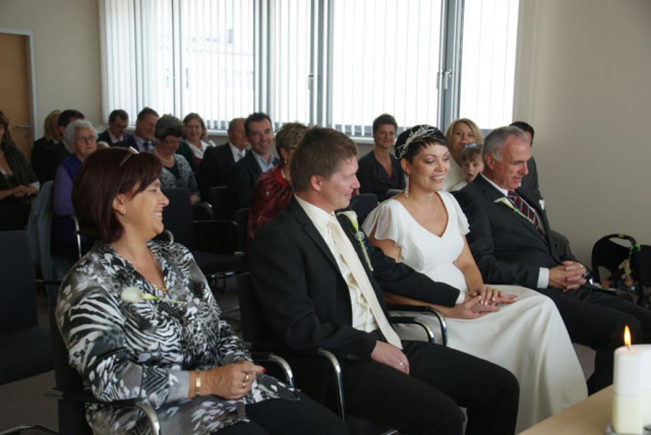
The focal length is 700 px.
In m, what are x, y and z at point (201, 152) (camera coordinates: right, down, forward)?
(-1.32, -0.69, 7.40)

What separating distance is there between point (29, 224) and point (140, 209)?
283 centimetres

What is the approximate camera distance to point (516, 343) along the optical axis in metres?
2.52

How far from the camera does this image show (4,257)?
8.48ft

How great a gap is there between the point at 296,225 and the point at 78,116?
4.62m

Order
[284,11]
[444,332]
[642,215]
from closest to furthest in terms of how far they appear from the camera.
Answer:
1. [444,332]
2. [642,215]
3. [284,11]

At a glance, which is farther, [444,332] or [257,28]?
[257,28]

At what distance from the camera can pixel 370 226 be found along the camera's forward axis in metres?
2.72

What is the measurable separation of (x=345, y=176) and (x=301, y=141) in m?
0.20

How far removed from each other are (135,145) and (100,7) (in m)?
4.15

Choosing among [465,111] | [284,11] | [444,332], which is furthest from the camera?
[284,11]

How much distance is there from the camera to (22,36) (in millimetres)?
9500

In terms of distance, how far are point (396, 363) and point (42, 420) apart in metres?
1.81

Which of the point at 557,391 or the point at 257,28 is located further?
the point at 257,28

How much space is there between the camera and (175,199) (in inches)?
167

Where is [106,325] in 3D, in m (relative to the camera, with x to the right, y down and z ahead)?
(-0.52, 0.26, 1.66)

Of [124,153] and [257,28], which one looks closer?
[124,153]

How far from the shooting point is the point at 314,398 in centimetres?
206

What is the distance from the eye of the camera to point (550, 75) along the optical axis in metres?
5.63

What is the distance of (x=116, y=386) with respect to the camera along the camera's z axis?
1.63 meters

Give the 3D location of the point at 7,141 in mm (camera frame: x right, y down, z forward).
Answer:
(-2299, -552, 5031)

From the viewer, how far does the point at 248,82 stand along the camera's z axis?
8.46 metres

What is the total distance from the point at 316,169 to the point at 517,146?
123 cm
